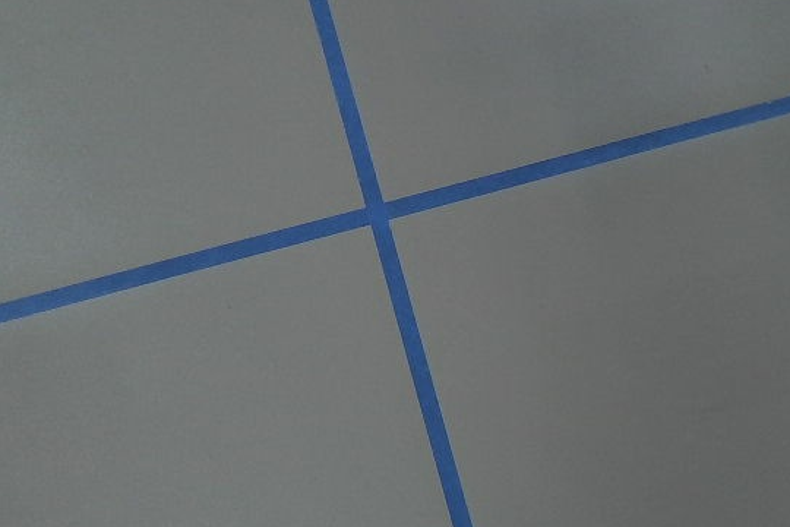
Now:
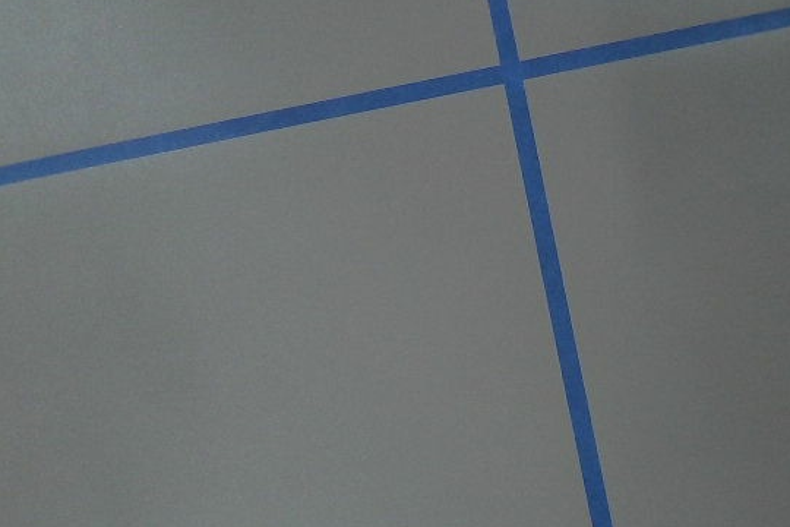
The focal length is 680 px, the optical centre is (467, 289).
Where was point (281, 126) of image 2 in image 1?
[155, 279]
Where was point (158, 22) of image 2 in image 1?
[25, 186]
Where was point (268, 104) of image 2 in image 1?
[140, 259]
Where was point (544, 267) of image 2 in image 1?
[421, 395]
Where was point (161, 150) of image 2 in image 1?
[33, 311]
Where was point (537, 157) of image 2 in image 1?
[407, 291]
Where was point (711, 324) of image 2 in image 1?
[581, 436]
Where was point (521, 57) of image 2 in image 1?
[385, 199]
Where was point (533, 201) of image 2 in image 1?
[406, 333]
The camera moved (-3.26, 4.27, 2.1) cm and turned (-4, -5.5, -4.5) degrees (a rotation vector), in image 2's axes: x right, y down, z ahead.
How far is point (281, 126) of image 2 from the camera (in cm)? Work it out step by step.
Same point in image 1: (155, 279)
Lens distortion: small
Corrected for the turn = (155, 279) rotated by (4, 5.5, 4.5) degrees = (233, 212)
Disparity in y = 212 − 126 = 86 px
Pixels from centre = 212 − 289 = -77 px
Depth = (focal length × move down − pixels from centre × move ahead) ÷ disparity = (680 × 4.27 − (-77) × 2.1) ÷ 86 = (2903.6 − (-161.7)) ÷ 86 = 3065.3 ÷ 86 = 35.6 cm
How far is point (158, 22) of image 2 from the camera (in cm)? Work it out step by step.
Same point in image 1: (25, 186)
Lens distortion: small
Corrected for the turn = (25, 186) rotated by (4, 5.5, 4.5) degrees = (118, 113)
Disparity in y = 113 − 22 = 91 px
Pixels from centre = 113 − 289 = -176 px
Depth = (focal length × move down − pixels from centre × move ahead) ÷ disparity = (680 × 4.27 − (-176) × 2.1) ÷ 91 = (2903.6 − (-369.6)) ÷ 91 = 3273.2 ÷ 91 = 36.0 cm
